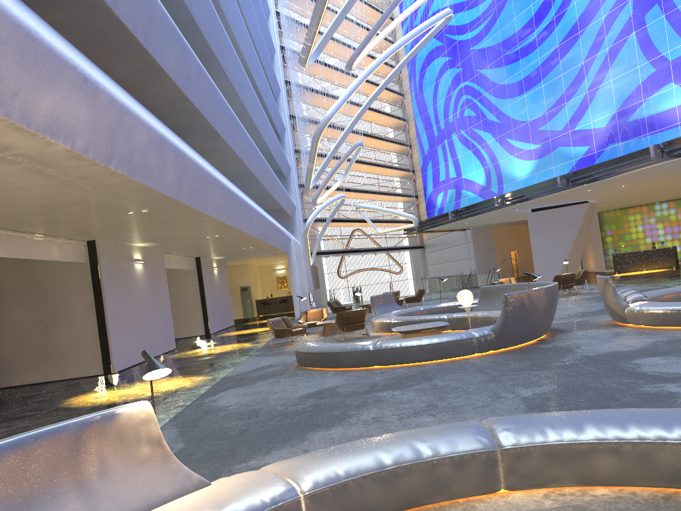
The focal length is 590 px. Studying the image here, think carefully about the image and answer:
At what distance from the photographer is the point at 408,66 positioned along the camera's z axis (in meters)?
40.6

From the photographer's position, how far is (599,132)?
24.4 metres

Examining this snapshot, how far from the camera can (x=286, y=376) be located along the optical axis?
10609mm

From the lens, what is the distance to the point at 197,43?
1767 cm

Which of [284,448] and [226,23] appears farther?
[226,23]

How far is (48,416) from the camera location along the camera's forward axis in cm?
975

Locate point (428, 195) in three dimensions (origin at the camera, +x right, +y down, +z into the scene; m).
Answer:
(6.00, -5.43, 40.16)

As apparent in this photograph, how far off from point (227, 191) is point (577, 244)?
23078 millimetres

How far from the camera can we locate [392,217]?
2164 inches

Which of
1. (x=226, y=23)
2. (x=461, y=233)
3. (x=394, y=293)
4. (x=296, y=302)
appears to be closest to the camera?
(x=226, y=23)

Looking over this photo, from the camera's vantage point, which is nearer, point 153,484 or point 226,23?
point 153,484

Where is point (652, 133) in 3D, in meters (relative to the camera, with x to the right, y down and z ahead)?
(11.57, -5.28, 21.89)

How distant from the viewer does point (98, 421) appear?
3449mm

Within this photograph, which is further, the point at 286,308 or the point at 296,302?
the point at 286,308

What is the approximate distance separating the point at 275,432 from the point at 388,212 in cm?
3210

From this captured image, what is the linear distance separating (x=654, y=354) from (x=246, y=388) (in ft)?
20.3

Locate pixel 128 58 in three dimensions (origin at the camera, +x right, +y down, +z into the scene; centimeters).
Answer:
(-441, -451, 1222)

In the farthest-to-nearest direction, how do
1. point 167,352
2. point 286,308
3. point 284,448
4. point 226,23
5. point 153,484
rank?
point 286,308
point 226,23
point 167,352
point 284,448
point 153,484

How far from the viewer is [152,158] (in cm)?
911

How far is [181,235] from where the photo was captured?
55.3ft

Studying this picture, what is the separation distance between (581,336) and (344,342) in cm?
618

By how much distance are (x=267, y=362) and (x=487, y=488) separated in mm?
9437

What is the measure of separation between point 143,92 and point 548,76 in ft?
64.5
